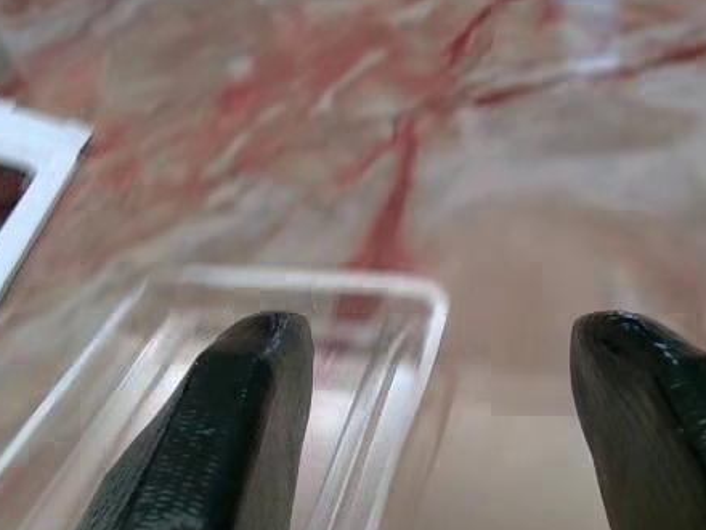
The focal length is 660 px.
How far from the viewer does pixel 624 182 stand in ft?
0.75

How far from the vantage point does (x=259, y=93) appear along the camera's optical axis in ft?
1.20

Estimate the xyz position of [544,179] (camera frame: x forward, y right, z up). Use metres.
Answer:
(0.242, 0.072, 0.033)

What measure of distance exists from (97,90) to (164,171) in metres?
0.15

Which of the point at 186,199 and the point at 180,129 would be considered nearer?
the point at 186,199

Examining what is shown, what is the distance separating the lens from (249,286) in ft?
0.75

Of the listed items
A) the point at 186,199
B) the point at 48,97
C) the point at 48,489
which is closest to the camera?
the point at 48,489

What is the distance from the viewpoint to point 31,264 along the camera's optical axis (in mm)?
281

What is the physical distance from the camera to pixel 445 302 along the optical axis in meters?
0.20

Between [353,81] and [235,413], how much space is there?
0.999ft

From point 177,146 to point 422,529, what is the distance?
0.812ft

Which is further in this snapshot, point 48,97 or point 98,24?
point 98,24

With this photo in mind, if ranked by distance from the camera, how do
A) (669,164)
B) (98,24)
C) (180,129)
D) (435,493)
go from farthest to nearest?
(98,24), (180,129), (669,164), (435,493)

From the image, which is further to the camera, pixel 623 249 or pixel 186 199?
pixel 186 199

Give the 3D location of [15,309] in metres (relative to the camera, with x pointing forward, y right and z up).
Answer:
(0.257, -0.130, -0.017)

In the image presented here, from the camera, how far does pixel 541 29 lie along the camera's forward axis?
1.136 feet

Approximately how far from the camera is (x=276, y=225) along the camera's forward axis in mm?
258

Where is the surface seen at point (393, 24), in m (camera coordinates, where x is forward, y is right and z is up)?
(0.400, 0.025, 0.147)

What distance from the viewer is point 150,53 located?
469 mm

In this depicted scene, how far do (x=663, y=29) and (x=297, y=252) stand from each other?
21.8 cm

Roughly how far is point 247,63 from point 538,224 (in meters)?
0.25

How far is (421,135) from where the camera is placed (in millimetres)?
287

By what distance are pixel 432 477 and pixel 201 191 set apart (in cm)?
18.3
